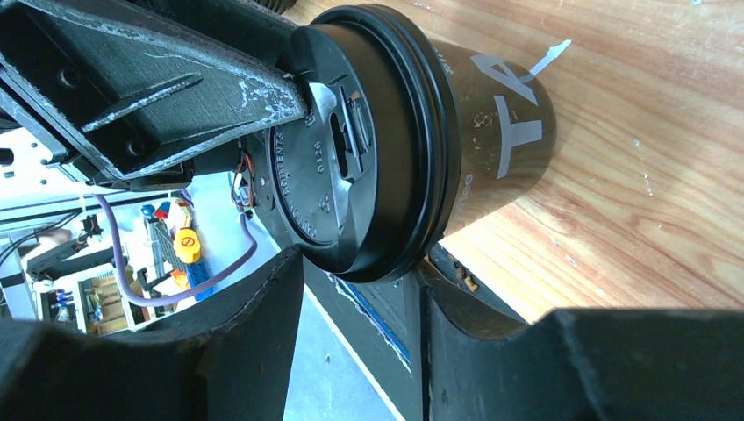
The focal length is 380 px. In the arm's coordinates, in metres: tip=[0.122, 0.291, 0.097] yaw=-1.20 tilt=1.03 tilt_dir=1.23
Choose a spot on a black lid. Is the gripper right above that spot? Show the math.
Black lid: pixel (365, 158)
Spot straight below the gripper: (484, 213)
Error right in the picture ≈ 0.035 m, after correcting for the viewing angle (in raw pixels, the point is left of the landing spot)
Error up in the picture ≈ 0.043 m
Picture right, in the arm's axes = (cos(yaw), sin(yaw)) = (cos(-1.20), sin(-1.20)) = (0.362, -0.932)
Picture up, in the arm's axes = (-sin(yaw), cos(yaw)) = (0.932, 0.362)
Move = error right · picture right + error up · picture up = 0.035 · (0.362, -0.932) + 0.043 · (0.932, 0.362) = (0.053, -0.017) m
New position = tip + move = (0.122, 0.291) + (0.053, -0.017) = (0.175, 0.274) m
Distance to move = √(0.053² + (-0.017)²) = 0.056 m
Lined up (within 0.02 m)? 0.056 ≥ 0.02, so no
